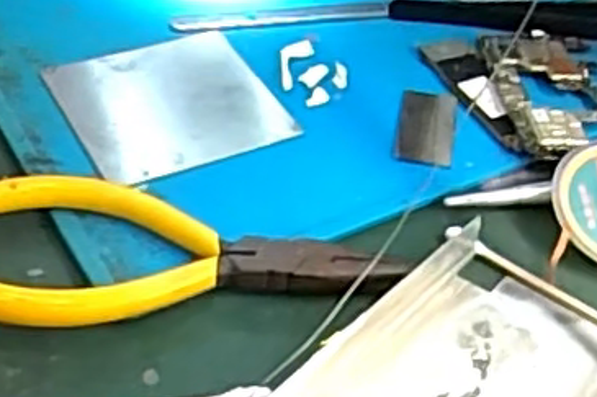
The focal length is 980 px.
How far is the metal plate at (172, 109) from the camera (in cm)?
32.9
